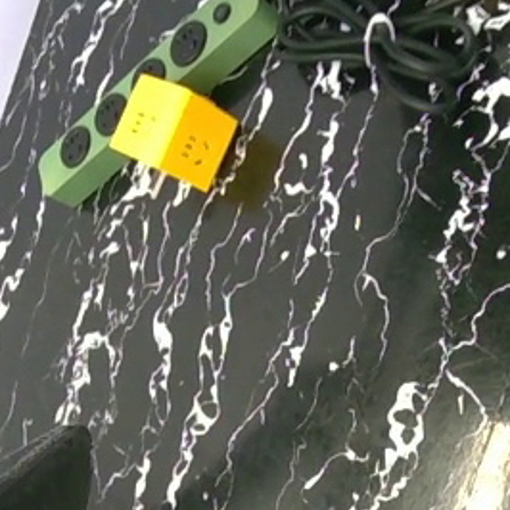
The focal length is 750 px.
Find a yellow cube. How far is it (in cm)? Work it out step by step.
Position in the image: (171, 131)
Opposite edges: (124, 107), (225, 154)
Size in the image = sqrt((225 - 124)**2 + (154 - 107)**2) = 111 px
Actual size ~ 7.9 cm
Depth = focal length * actual size / size in the image = 750 * 7.9 / 111 = 53.4 cm
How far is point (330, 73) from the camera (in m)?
0.525
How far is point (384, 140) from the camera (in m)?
0.490
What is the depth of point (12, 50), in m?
0.769
